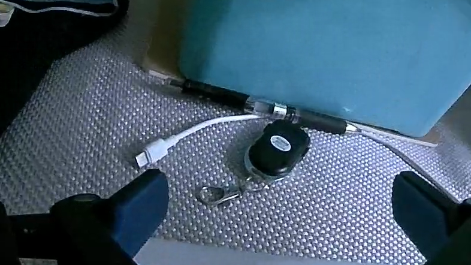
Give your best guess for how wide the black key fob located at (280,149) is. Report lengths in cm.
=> 2.7 cm
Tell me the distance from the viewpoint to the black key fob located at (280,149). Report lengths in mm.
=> 266 mm
